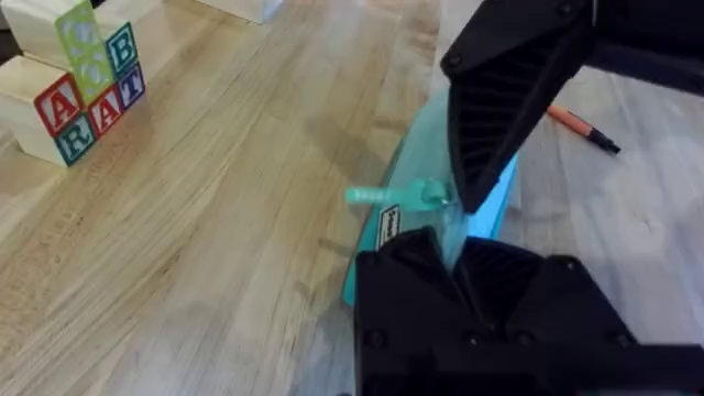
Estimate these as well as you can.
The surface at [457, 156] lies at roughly 178 mm from the camera.
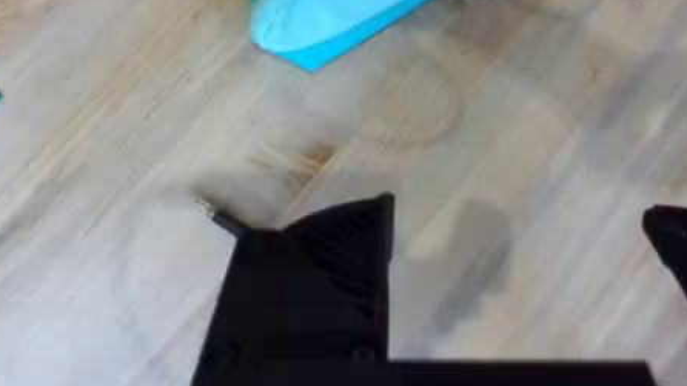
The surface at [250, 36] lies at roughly 430 mm from the camera.
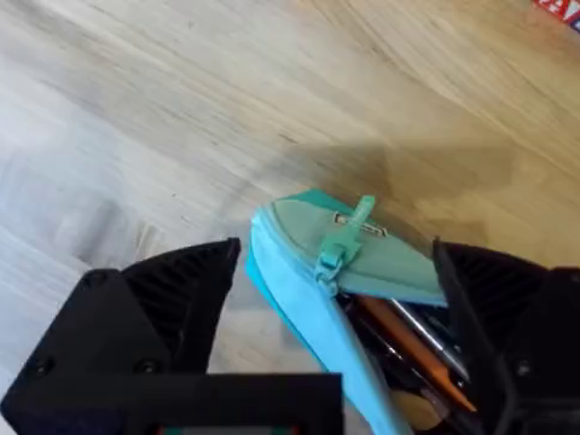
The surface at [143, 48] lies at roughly 313 mm from the camera.
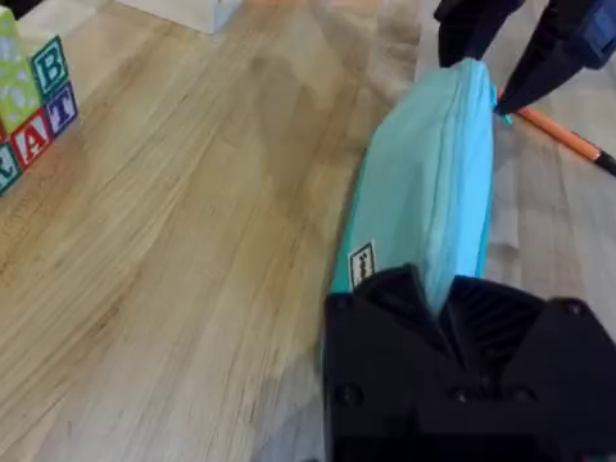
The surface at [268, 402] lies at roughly 228 mm from the camera.
